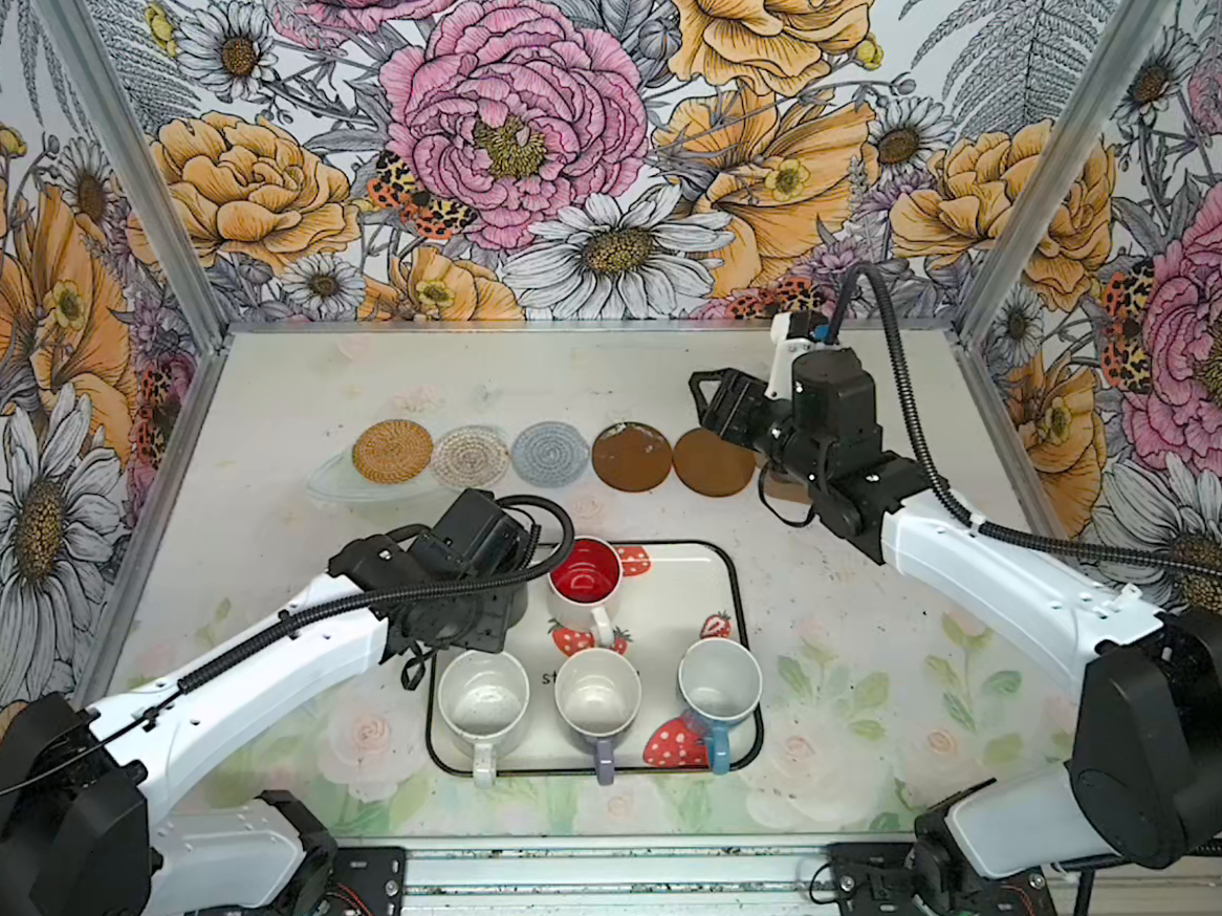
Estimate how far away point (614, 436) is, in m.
1.10
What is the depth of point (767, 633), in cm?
92.5
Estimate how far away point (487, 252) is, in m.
1.18
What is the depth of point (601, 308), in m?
1.28
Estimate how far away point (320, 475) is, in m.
1.08
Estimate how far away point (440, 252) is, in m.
1.18
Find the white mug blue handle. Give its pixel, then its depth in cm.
(708, 671), 80.1 cm
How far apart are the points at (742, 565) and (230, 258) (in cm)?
85.7
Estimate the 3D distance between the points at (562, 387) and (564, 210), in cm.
25.4
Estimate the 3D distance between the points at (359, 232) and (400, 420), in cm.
28.5
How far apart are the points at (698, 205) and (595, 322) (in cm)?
26.6
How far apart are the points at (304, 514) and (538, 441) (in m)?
0.32
